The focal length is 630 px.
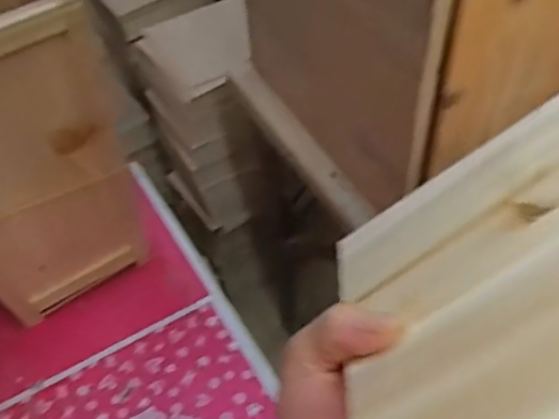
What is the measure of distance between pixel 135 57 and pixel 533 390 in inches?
39.29

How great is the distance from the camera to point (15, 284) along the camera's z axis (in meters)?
0.849

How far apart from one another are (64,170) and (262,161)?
1.177 ft

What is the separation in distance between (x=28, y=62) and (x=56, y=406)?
44.7 centimetres

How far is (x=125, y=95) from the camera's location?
3.947 feet

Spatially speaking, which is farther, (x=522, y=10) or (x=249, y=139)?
(x=249, y=139)

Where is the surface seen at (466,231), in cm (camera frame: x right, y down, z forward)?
(8.7, 1.1, 28.7)

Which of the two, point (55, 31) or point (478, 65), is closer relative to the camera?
point (478, 65)

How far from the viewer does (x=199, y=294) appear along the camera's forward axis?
927mm

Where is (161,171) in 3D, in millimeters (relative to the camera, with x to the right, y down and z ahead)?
(-240, -75, 1320)

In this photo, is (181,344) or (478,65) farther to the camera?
(181,344)

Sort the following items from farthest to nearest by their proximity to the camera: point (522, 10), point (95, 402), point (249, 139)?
point (249, 139) > point (95, 402) > point (522, 10)

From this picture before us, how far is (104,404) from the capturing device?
833 millimetres

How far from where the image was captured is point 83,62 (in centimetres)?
73.2

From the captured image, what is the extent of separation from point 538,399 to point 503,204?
11.7 centimetres

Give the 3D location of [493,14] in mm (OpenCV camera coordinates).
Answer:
(161, -145, 475)

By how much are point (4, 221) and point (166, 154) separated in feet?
1.986

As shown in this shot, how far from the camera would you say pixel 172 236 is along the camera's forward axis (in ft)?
3.148

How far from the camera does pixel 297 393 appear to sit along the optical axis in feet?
0.936

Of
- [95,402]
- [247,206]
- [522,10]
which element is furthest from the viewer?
[247,206]

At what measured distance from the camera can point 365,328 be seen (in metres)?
0.261

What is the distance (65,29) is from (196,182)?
1.504 ft

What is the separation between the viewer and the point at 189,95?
0.966 metres
